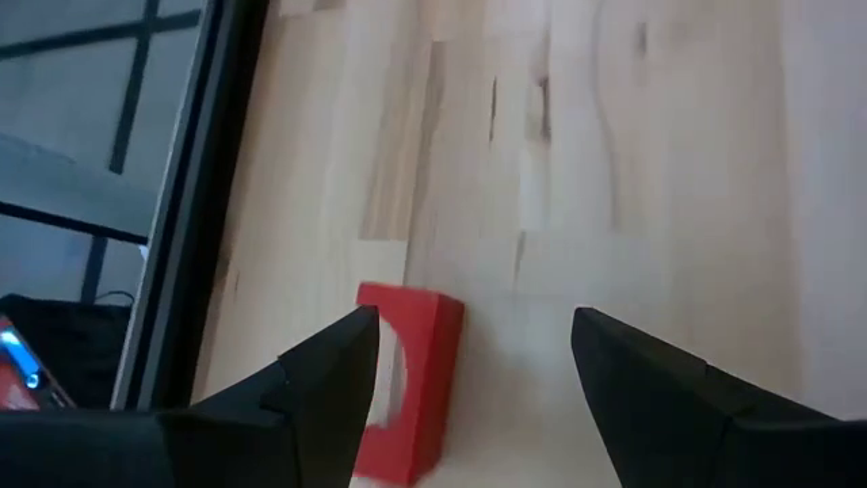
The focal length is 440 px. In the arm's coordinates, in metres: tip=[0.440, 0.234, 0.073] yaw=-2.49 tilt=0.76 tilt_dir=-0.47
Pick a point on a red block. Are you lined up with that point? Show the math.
Red block: at (401, 448)
Going straight down, the gripper lands at: (525, 345)
Error right in the image ≈ -0.034 m
Error up in the image ≈ -0.032 m
Image right, in the arm's axes = (cos(yaw), sin(yaw)) = (cos(-2.49), sin(-2.49)) = (-0.795, -0.606)
Image up, in the arm's axes = (-sin(yaw), cos(yaw)) = (0.606, -0.795)
Move = error right · image right + error up · image up = -0.034 · (-0.795, -0.606) + (-0.032) · (0.606, -0.795) = (0.008, 0.046) m
Goal = tip + move = (0.440, 0.234) + (0.008, 0.046) = (0.448, 0.280) m
Distance to move = √(0.008² + 0.046²) = 0.047 m
Lined up (within 0.02 m)? 0.047 ≥ 0.02, so no
